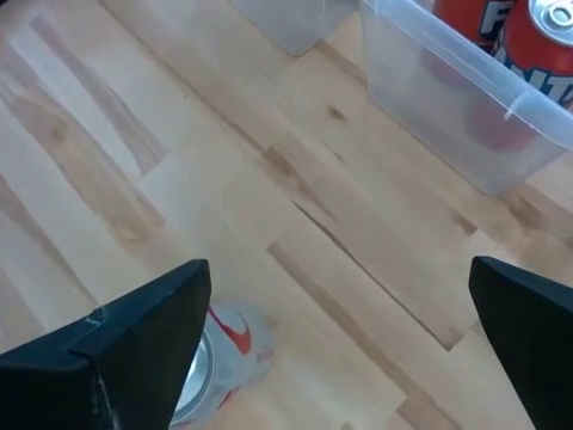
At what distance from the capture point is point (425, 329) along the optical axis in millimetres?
286

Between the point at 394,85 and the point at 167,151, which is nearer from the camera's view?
the point at 394,85

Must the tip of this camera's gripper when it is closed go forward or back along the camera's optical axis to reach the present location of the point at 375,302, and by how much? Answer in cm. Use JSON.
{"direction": "forward", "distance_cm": 18.9}

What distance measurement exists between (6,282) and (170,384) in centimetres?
34.6

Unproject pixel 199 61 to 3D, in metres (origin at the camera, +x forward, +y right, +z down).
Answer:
(0.382, -0.083, -0.149)

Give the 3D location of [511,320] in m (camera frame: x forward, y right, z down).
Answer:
(0.090, 0.055, 0.026)

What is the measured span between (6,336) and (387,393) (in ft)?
1.036

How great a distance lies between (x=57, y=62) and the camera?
1.341ft

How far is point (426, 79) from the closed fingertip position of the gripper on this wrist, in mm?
186

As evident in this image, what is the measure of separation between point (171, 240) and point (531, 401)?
0.975ft

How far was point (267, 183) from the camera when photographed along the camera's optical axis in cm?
33.8

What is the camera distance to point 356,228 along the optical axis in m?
0.315

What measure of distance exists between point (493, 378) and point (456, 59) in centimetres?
22.4

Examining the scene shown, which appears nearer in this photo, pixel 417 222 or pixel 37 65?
pixel 417 222

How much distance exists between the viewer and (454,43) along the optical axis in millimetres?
182

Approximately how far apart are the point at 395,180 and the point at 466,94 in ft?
0.356

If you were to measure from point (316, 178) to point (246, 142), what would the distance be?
0.073 m

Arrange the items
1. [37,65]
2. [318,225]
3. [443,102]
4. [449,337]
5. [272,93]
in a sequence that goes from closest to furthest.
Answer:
[443,102] < [449,337] < [318,225] < [272,93] < [37,65]

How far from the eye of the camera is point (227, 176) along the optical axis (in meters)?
0.346

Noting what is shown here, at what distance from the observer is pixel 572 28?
199 millimetres

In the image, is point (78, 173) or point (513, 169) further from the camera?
point (78, 173)

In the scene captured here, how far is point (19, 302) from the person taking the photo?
346 mm

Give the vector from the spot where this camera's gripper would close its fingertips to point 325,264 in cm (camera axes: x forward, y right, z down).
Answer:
(20.3, 1.3, 2.2)

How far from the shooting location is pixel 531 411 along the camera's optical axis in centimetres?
8.6

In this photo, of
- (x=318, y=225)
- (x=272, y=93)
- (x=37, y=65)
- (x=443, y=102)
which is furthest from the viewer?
(x=37, y=65)

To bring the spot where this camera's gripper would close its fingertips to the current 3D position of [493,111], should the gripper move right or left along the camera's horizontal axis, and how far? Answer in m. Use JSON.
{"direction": "right", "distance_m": 0.099}

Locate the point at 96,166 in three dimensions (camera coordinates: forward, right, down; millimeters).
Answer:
(369, -175, -45)
